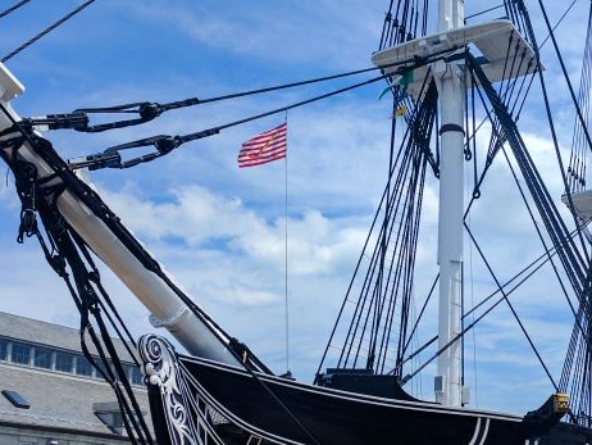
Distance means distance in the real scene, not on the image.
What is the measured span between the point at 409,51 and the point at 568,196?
721cm

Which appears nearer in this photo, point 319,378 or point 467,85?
point 319,378

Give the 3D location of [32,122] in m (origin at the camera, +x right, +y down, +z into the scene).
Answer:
(-3.25, -1.24, 11.31)

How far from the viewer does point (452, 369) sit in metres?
15.6

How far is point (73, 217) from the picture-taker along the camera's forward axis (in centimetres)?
1152

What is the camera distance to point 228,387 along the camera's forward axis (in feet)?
38.5

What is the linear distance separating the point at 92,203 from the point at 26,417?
2277 centimetres

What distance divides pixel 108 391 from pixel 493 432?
3075cm

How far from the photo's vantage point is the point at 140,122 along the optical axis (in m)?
11.9

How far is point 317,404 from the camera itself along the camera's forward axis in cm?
1175

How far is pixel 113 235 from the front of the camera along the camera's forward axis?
1157cm

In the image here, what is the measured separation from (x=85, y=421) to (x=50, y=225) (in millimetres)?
25413

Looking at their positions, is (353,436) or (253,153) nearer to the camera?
(353,436)

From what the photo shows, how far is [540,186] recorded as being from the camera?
57.4ft

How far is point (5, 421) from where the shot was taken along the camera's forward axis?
30.7m

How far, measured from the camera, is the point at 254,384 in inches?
463

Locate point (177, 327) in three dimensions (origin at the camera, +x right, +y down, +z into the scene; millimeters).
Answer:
(-1591, 1446, 11972)

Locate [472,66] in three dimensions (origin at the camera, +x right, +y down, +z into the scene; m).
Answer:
(3.77, -3.34, 17.98)

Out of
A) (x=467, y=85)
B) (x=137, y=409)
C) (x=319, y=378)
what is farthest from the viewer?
(x=467, y=85)

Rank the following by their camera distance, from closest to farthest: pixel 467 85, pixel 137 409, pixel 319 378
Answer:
pixel 137 409, pixel 319 378, pixel 467 85

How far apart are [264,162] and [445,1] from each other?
6.56 metres

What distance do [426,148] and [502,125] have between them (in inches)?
104
